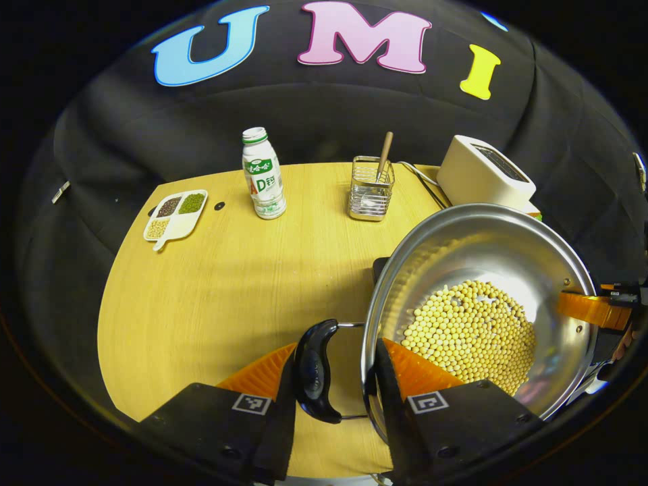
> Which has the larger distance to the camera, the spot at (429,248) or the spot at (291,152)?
the spot at (291,152)
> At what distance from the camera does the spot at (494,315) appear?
173mm
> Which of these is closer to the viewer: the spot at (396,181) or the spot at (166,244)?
the spot at (166,244)
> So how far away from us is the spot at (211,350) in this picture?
254mm
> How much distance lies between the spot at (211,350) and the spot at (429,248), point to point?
327mm
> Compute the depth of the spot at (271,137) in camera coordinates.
538mm
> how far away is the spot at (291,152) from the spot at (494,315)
644mm
